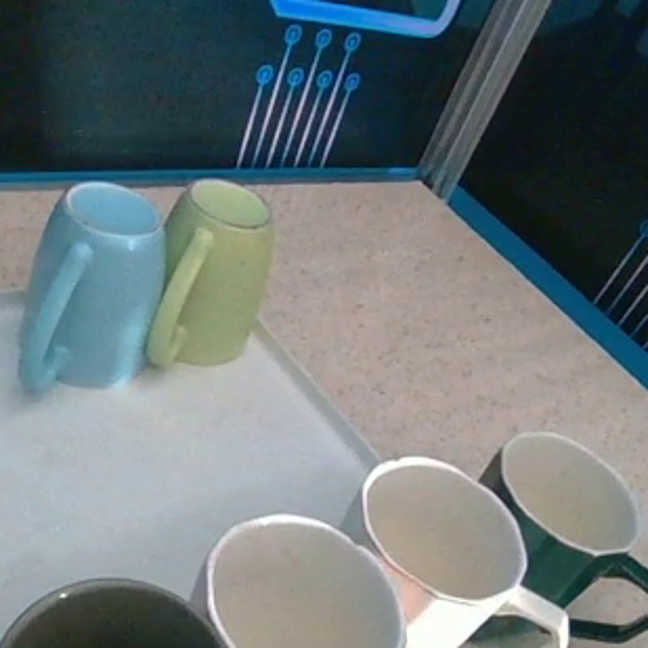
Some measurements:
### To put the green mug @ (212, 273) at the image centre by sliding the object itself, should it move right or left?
right

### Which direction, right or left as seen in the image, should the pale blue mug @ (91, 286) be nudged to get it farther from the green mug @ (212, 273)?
left

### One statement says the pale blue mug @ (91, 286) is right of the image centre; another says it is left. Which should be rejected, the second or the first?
the first

